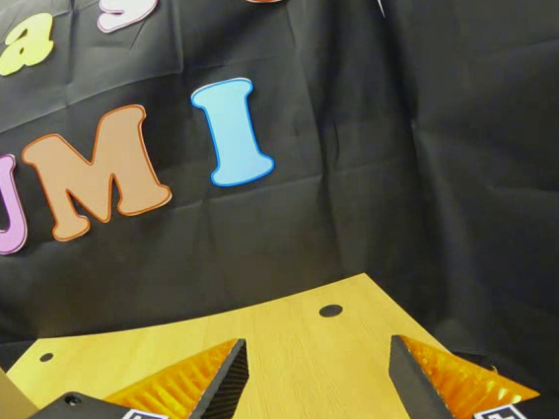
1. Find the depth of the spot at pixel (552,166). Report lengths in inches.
18.9 in
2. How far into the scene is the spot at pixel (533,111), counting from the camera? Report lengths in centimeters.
48.9 cm
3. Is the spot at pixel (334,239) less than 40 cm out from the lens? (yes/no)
no
